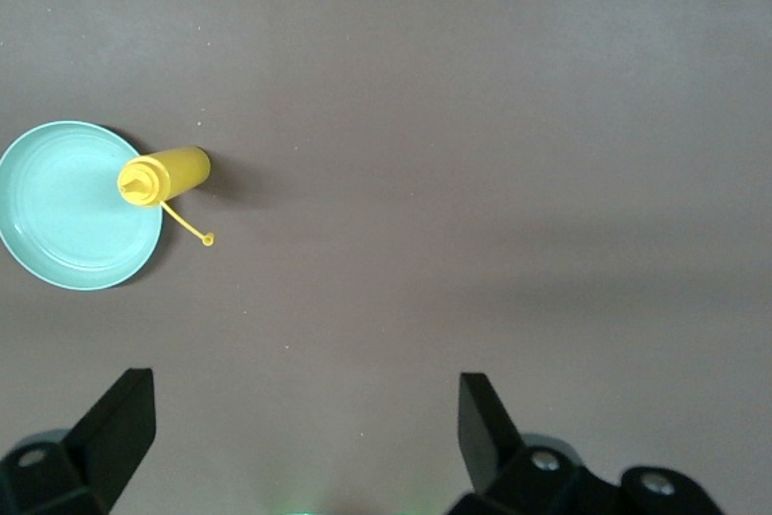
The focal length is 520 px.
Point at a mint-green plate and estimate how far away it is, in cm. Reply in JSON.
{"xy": [66, 225], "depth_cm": 61.5}
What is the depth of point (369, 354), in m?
0.644
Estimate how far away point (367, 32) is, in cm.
57.6
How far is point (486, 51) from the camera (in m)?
0.577
